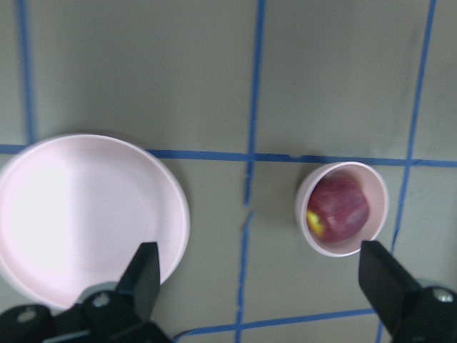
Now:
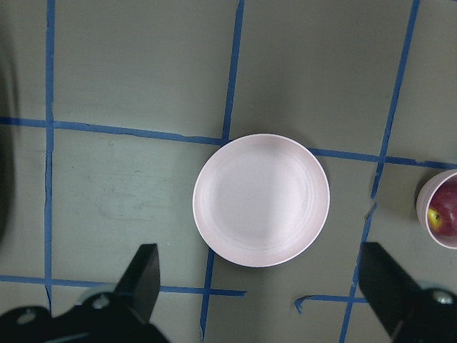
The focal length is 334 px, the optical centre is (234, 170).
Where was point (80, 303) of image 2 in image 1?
on the gripper
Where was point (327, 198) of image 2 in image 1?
[181, 209]
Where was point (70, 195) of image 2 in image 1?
out of view
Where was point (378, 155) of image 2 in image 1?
[245, 152]
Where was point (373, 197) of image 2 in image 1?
[247, 204]
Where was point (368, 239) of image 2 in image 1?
[248, 253]
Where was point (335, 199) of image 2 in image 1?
[199, 211]
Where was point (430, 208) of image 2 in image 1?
[308, 212]
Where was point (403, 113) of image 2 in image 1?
[268, 99]
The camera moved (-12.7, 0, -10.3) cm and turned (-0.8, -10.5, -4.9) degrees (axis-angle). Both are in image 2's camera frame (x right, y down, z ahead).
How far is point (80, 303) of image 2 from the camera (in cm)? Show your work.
In image 1: it moves with the camera, so can't triangulate
Depth ≈ 9.8 cm
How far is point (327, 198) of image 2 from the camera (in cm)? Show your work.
In image 1: (181, 209)
Lens distortion: small
With the camera's turn undone = (181, 209) rotated by (0.8, 10.5, 4.9) degrees = (240, 202)
Parallax in x = 240 − 327 = -87 px
Pixels from centre = 240 − 234 = 6 px
Depth = (focal length × move right − pixels from centre × move ahead) ÷ parallax = (334 × (-12.7) − 6 × (-10.3)) ÷ (-87) = (-4241.8 − (-61.8)) ÷ (-87) = -4180 ÷ (-87) = 48.0 cm
